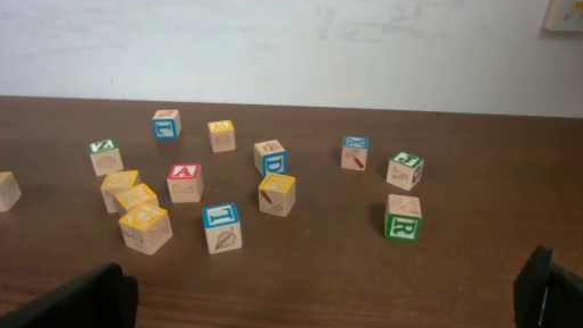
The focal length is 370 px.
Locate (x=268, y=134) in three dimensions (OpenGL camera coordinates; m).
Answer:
(-0.033, 0.043, -0.536)

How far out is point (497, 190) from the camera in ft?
1.38

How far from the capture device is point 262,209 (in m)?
0.39

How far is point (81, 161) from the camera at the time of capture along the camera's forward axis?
18.53 inches

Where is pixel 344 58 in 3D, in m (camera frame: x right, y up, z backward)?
(0.084, 0.167, -0.573)

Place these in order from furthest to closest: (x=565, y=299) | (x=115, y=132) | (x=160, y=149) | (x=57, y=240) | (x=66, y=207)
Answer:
(x=115, y=132)
(x=160, y=149)
(x=66, y=207)
(x=57, y=240)
(x=565, y=299)

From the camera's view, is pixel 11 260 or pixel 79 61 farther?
pixel 79 61

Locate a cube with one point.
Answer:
(183, 181)

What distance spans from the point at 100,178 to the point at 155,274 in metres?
0.18

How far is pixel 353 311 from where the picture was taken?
11.21 inches

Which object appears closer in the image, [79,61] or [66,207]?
[66,207]

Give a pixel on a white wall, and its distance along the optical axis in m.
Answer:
(286, 15), 0.546 m

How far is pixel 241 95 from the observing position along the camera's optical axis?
62.3cm

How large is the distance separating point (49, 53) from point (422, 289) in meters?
0.66

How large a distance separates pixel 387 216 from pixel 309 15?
341 millimetres

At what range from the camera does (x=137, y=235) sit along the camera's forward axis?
32.8 centimetres

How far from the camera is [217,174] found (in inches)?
17.63

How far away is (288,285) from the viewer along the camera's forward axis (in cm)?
30.6

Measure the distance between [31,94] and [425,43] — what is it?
67.3cm
